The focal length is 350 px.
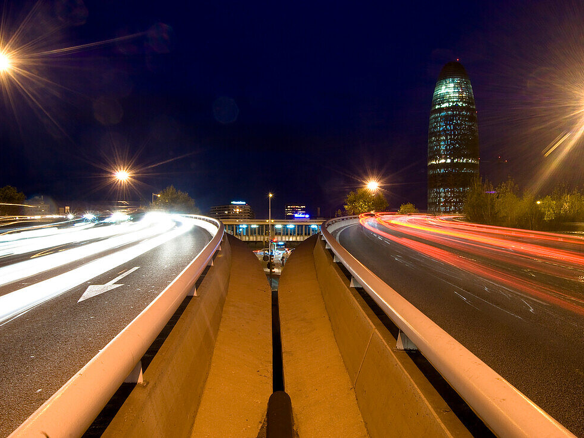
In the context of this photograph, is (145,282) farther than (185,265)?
No

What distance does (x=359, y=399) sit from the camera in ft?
14.1

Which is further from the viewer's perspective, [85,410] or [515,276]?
[515,276]

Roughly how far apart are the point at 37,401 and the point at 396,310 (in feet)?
12.5

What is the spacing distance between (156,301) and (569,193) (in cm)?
3773

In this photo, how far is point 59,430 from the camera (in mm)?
1841

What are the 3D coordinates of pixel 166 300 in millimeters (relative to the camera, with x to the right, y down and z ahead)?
(-1507, 986, 4277)

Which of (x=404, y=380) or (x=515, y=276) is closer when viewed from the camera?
(x=404, y=380)

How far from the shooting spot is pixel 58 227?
81.1ft

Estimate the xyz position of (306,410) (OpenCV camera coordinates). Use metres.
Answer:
(0.20, 2.58, 4.73)

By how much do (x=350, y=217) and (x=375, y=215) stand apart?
26.9 metres

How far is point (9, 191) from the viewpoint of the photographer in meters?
38.2

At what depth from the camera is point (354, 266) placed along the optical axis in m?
6.43

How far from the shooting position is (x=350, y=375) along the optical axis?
4.94m

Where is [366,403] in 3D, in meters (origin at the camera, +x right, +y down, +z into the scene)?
(0.86, 2.13, 4.04)

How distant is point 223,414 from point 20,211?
42850 millimetres

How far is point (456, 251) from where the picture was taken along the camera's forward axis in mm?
15820

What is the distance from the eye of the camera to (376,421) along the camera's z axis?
12.0ft

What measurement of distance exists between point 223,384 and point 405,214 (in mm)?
72856

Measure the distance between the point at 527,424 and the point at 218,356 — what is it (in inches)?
179

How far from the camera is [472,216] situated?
1670 inches

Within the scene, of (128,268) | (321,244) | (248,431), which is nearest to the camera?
(248,431)

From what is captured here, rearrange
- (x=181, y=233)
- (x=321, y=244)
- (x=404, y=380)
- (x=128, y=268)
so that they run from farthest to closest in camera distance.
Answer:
(x=181, y=233) > (x=321, y=244) > (x=128, y=268) > (x=404, y=380)
